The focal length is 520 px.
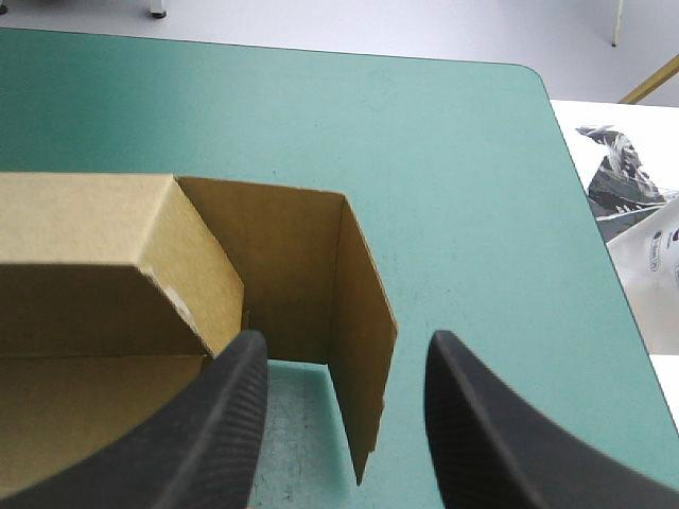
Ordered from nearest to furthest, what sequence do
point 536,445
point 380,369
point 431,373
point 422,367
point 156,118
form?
1. point 536,445
2. point 431,373
3. point 380,369
4. point 422,367
5. point 156,118

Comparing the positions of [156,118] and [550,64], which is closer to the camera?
[156,118]

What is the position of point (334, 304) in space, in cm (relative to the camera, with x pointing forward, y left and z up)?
(38.9, 0.2, -5.6)

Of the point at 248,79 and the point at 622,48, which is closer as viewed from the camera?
the point at 248,79

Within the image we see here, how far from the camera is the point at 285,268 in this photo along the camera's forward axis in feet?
1.223

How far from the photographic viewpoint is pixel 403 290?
0.503m

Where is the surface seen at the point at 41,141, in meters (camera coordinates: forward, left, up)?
(0.552, 0.309, 0.092)

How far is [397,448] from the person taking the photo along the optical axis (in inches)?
16.57

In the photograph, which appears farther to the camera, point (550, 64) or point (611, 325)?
point (550, 64)

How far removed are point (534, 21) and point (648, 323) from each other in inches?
72.15

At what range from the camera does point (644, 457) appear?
0.443m

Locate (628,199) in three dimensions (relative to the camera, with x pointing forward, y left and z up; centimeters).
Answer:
(77.8, -42.8, 4.4)

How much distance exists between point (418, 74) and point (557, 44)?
1.673 metres

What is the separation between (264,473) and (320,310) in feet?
0.422

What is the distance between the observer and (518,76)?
71.9 centimetres

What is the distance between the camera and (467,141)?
63.2 cm

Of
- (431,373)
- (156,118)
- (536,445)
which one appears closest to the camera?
(536,445)

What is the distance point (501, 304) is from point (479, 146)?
211mm

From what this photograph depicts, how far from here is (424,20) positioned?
6.756 feet

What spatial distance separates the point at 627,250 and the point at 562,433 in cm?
73.5

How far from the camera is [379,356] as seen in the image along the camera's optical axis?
0.300 meters

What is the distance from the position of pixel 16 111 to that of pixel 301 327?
408 millimetres

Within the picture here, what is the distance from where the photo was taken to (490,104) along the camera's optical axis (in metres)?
0.677
